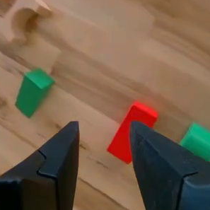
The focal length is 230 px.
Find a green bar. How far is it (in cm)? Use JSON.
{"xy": [32, 90], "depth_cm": 29.1}
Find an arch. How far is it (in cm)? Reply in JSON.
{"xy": [25, 17], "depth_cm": 29.4}
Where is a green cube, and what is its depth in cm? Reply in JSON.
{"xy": [200, 141], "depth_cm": 23.2}
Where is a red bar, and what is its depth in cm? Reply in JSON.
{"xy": [122, 143], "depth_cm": 25.0}
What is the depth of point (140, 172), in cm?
9.0
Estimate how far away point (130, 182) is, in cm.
27.9
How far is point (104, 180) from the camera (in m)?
0.290
